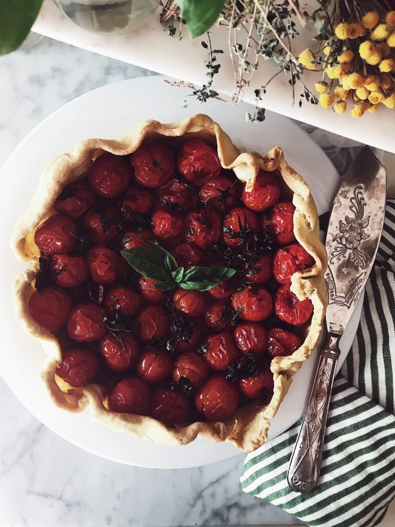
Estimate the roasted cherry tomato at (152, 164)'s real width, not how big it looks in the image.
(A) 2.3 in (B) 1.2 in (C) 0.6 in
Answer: (B)
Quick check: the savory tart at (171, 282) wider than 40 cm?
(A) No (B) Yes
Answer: (A)
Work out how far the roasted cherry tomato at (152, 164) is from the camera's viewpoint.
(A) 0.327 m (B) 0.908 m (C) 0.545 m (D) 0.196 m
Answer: (C)
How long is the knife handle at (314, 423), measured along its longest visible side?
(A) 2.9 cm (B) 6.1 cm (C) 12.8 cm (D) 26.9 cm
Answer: (C)
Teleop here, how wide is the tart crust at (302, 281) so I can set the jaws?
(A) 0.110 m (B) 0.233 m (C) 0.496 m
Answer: (B)
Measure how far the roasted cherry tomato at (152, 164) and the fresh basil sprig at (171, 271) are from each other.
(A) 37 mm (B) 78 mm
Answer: (B)
